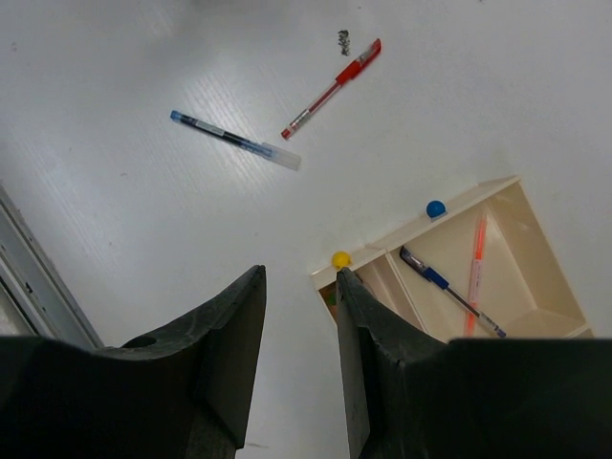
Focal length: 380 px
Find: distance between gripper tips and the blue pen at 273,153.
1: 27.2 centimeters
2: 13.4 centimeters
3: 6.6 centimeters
1
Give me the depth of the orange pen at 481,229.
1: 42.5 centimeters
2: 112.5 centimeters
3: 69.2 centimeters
1
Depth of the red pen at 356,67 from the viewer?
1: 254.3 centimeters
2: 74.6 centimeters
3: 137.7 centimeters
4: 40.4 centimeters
4
